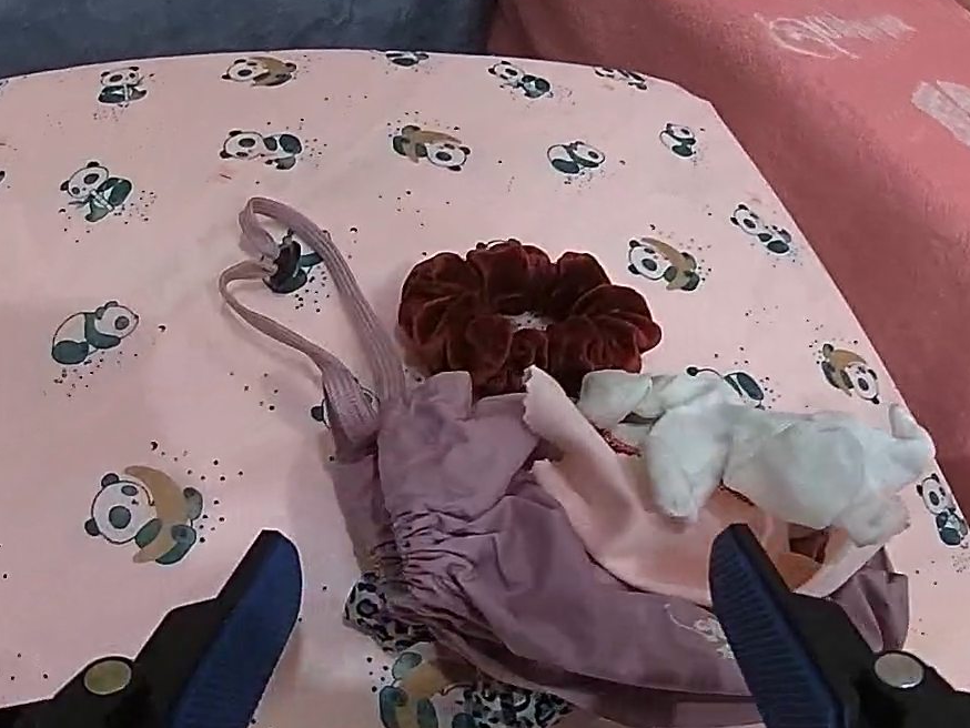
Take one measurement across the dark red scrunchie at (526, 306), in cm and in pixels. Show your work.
Actual span ~ 8.6 cm
Edges: (397, 318), (653, 318)
Span in pixels = 653 - 397 = 256 px
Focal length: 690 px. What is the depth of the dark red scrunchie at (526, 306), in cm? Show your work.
Distance from the camera = focal length * actual span / span in pixels = 690 * 8.6 / 256 = 23.2 cm
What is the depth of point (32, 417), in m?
0.178
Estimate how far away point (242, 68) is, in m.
0.298
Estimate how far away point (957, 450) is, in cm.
38.8
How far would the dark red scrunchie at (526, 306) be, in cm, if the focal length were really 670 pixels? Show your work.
Distance from the camera = focal length * actual span / span in pixels = 670 * 8.6 / 256 = 22.5 cm
